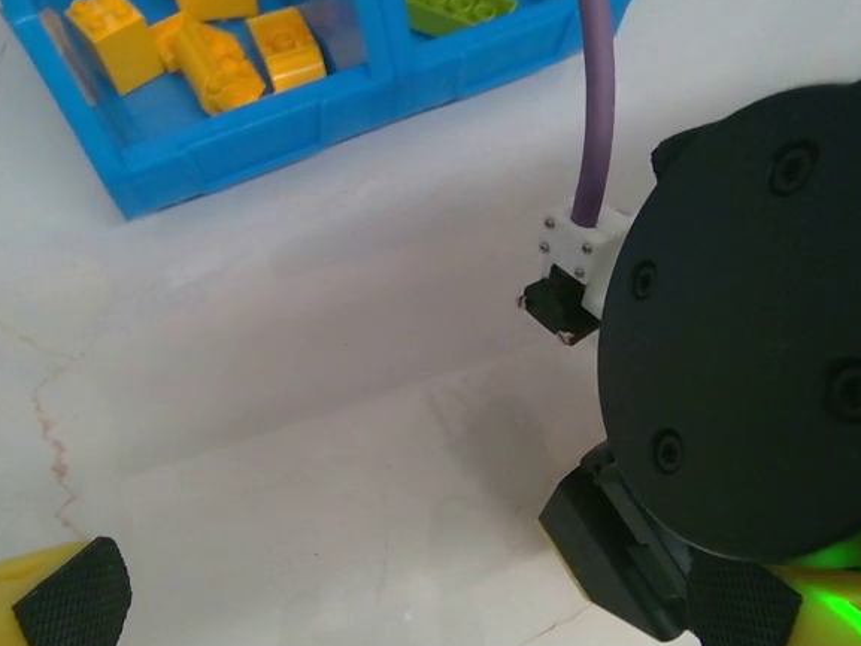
the lime-green rectangular plastic brick seen at (436, 14) offset from gripper (L/R) - Right: 21 millimetres.
the orange-yellow brick seen at (112, 26) vertical alignment error from the gripper's centerline, hand camera - Up: 94 millimetres.
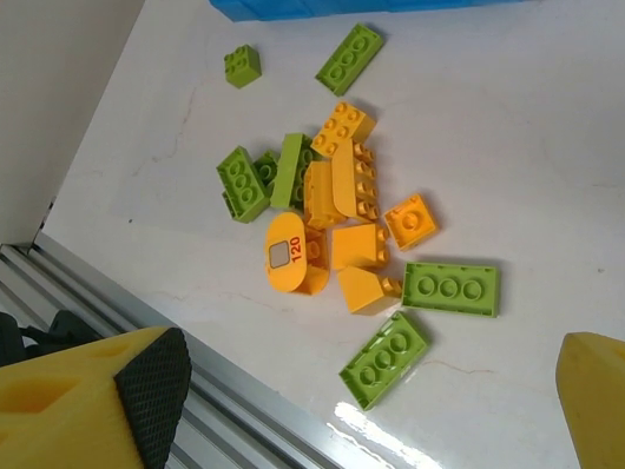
the long green brick seen at (244, 195) offset from gripper (L/R) - Left: 107 millimetres.
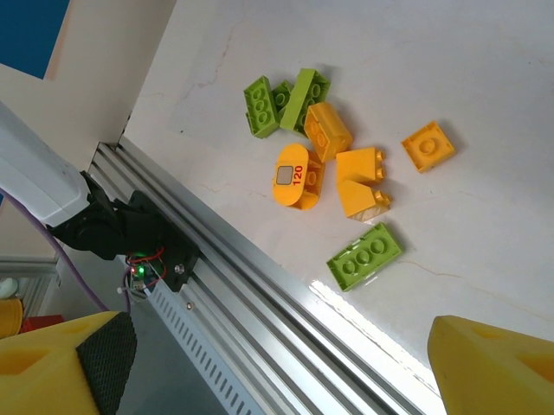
the small orange square seen at (428, 147) offset from gripper (L/R) - Right: 122 millimetres.
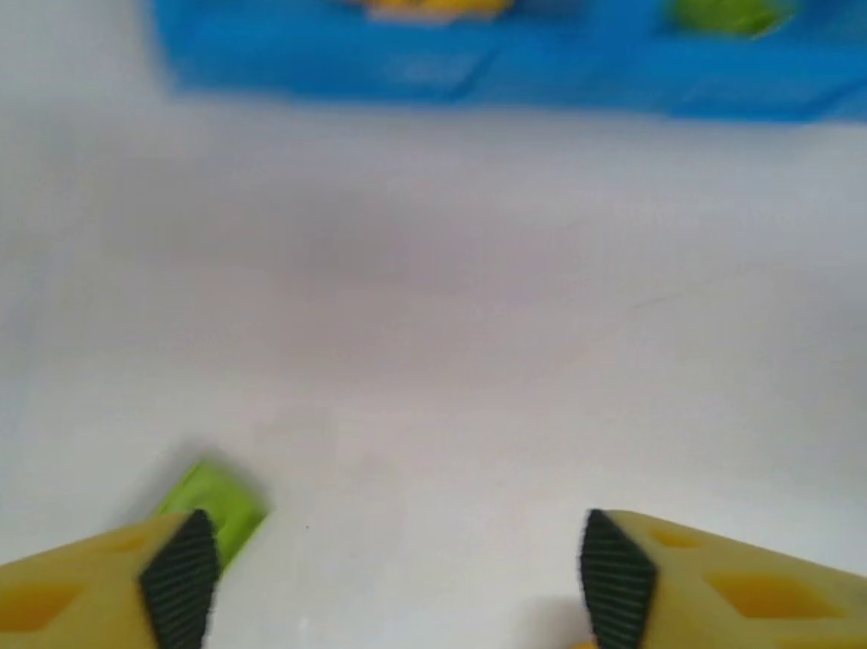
the green lego seen at (209, 487) offset from gripper (L/R) - Left: 64 millimetres.
